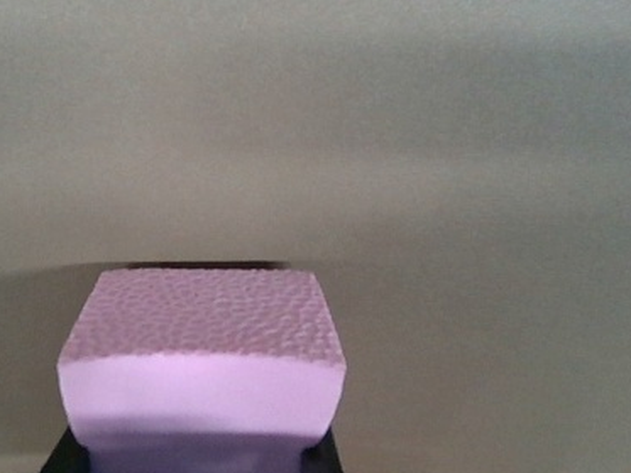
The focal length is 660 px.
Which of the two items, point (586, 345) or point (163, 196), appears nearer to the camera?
point (163, 196)

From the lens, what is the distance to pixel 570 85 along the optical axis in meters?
0.196

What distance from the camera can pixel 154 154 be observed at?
0.588 feet

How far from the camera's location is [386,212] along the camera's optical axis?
0.200 meters

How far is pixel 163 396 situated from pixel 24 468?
115mm

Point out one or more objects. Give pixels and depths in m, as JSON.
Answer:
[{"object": "pink block", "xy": [203, 367], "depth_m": 0.130}]

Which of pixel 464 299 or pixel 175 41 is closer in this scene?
pixel 175 41

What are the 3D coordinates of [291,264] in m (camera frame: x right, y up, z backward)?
(-0.008, -0.008, -0.201)

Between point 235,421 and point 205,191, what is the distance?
0.243ft

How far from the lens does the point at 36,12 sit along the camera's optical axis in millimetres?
159

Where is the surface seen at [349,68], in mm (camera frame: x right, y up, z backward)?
(9, 46, -181)

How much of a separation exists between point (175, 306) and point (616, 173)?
143 millimetres

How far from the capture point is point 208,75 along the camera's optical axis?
0.174 metres

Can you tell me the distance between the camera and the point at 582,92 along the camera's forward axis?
0.198 meters

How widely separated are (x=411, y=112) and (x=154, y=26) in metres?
0.075

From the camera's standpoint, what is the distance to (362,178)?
0.195m

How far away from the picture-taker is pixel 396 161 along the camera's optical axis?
0.195m

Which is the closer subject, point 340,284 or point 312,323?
point 312,323
